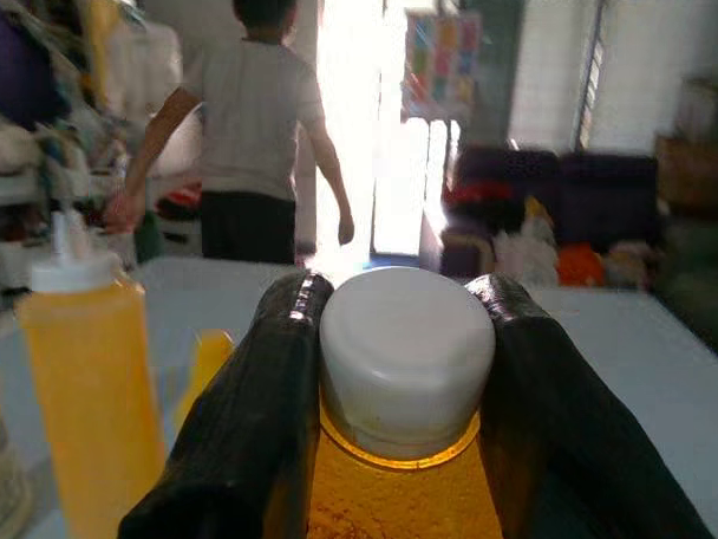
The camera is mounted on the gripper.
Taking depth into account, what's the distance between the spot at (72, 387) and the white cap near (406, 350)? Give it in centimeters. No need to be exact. approx. 22 centimetres
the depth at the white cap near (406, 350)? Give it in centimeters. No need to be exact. approx. 7 centimetres
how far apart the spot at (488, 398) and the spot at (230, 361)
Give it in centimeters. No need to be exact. approx. 4 centimetres
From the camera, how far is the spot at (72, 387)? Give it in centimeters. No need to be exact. approx. 23 centimetres
